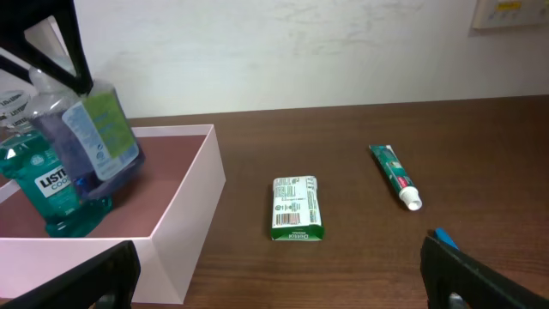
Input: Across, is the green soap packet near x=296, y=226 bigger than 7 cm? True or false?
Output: false
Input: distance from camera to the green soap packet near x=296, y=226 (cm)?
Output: 29.1 cm or so.
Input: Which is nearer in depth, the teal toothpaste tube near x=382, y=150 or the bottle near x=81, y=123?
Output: The bottle, I think.
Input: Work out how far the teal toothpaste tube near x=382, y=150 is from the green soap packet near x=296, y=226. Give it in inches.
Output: About 8.2 in, straight-line.
